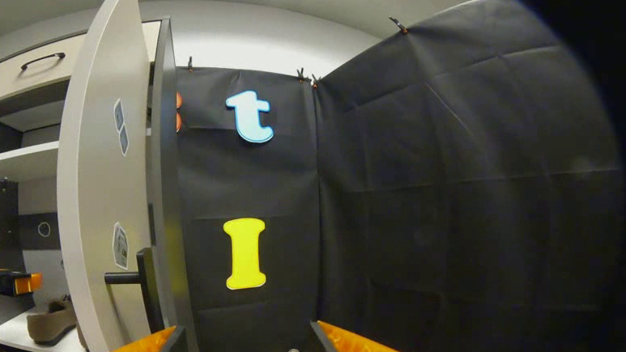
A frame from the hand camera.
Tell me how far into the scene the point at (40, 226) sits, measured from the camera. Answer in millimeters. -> That's 406 millimeters.
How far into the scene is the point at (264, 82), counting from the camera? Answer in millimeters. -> The camera is 1233 millimeters from the point at (264, 82).
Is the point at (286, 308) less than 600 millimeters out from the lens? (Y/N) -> N
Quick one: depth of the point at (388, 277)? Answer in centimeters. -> It's roughly 84.9 centimeters from the lens.
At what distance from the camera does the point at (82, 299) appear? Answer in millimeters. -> 90 millimeters, roughly.
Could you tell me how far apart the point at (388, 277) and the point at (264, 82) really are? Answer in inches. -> That's roughly 44.6 inches.
